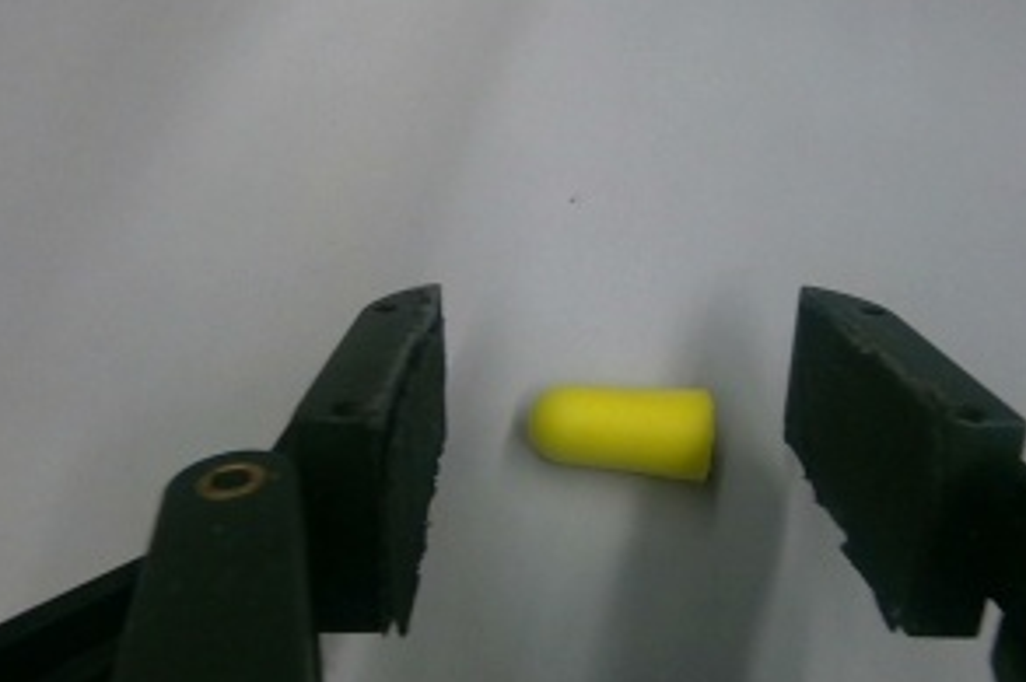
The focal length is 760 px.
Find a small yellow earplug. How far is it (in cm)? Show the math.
Position in the image: (632, 428)
Opposite edges: (530, 430), (712, 435)
Span in pixels = sqrt((712 - 530)^2 + (435 - 430)^2) = 182 px
Physical span ≈ 2.4 cm
Depth = focal length * physical span / span in pixels = 760 * 2.4 / 182 = 10.0 cm
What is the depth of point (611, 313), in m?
0.12
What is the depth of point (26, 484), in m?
0.10
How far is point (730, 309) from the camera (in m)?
0.12
